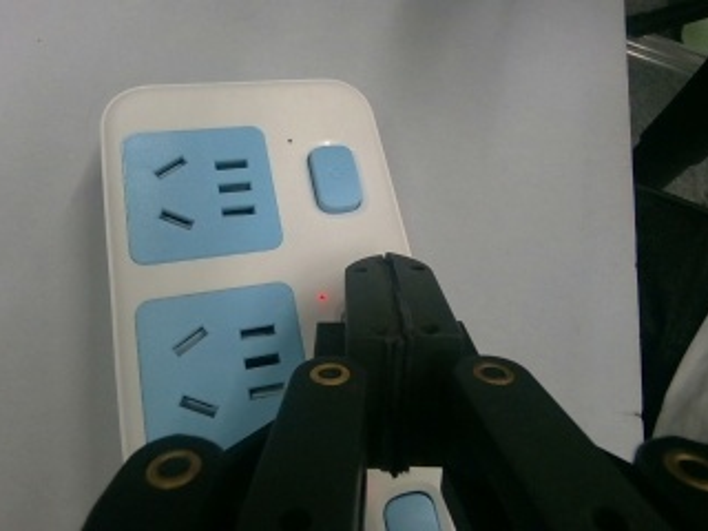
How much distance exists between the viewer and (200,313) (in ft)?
0.339

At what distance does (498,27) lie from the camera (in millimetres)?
194

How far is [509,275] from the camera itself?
15.8 cm

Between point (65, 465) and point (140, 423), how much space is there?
3.9 cm

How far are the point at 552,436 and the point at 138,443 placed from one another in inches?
3.02

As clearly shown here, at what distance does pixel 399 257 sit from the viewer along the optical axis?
104 millimetres

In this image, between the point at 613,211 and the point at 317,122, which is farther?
the point at 613,211

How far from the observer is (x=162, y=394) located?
3.80 inches

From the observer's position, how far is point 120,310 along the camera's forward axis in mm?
101

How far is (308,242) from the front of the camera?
11.5cm

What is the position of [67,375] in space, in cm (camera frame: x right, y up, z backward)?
(-7.4, -2.8, -12.1)

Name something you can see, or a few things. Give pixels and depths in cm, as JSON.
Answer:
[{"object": "small red light", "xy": [321, 299], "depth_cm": 11.0}]

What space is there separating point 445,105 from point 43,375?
153 millimetres

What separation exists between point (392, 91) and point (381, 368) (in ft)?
0.410

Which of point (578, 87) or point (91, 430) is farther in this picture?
point (578, 87)

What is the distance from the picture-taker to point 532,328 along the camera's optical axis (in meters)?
0.153

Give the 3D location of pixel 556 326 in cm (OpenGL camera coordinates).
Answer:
(6.5, -1.9, -15.5)
